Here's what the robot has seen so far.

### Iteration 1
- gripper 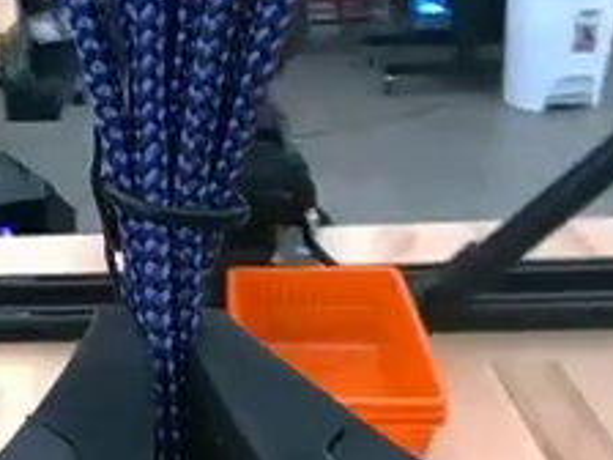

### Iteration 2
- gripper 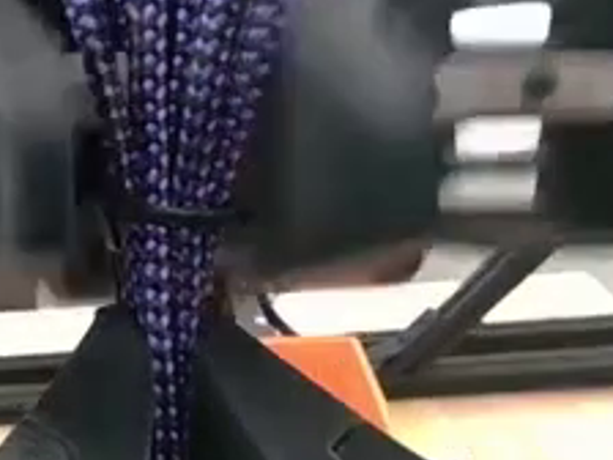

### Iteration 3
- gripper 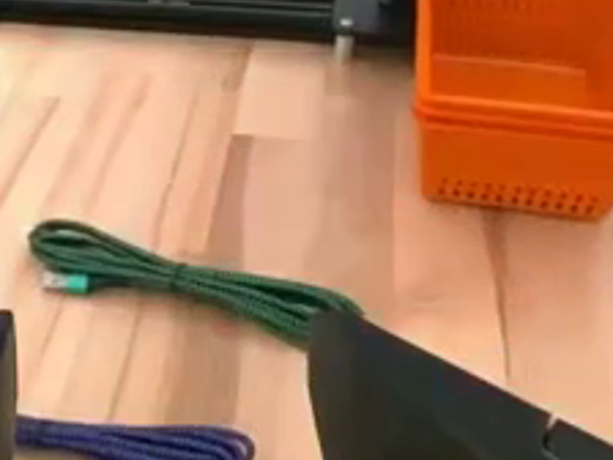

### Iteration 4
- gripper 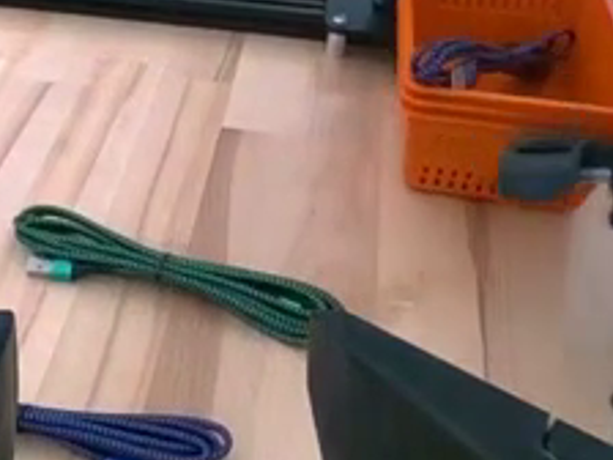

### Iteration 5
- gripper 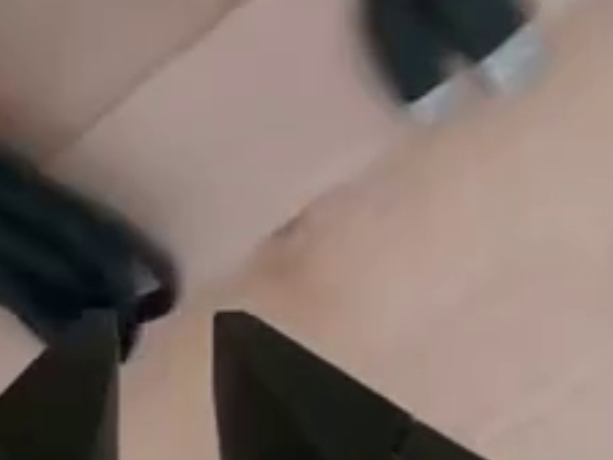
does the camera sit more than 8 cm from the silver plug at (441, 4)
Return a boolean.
True
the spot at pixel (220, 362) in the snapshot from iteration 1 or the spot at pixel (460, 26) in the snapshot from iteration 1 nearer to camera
spot at pixel (220, 362) in the snapshot from iteration 1
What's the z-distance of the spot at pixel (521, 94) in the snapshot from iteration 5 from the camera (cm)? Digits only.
21
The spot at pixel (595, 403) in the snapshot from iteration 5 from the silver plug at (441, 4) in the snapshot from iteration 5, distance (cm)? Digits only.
14
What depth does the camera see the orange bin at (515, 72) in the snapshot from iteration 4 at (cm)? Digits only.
54
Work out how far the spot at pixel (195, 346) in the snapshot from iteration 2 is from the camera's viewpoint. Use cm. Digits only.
9
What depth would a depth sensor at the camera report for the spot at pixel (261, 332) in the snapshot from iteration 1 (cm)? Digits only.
62
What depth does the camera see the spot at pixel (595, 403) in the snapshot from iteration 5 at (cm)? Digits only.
27
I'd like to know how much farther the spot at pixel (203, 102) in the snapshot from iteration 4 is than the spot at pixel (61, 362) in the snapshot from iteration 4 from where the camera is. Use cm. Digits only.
17
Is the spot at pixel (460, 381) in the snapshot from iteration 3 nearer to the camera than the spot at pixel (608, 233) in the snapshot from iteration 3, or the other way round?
spot at pixel (460, 381) in the snapshot from iteration 3
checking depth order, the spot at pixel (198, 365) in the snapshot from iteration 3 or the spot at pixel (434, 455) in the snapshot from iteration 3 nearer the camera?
spot at pixel (434, 455) in the snapshot from iteration 3
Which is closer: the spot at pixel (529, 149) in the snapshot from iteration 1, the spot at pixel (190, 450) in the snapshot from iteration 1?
spot at pixel (190, 450) in the snapshot from iteration 1
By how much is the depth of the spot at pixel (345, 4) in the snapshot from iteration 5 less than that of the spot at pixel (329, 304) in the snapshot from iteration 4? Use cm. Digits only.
23
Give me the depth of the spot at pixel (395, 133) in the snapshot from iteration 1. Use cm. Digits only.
391
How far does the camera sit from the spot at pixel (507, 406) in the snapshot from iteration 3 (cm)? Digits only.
8
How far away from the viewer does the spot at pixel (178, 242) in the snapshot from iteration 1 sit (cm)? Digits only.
10
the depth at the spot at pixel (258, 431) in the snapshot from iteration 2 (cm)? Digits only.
8
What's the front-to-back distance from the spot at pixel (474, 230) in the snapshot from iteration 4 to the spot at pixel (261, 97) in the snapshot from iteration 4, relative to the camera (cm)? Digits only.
7
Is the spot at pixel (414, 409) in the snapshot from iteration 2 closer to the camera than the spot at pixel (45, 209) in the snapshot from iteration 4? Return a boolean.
False
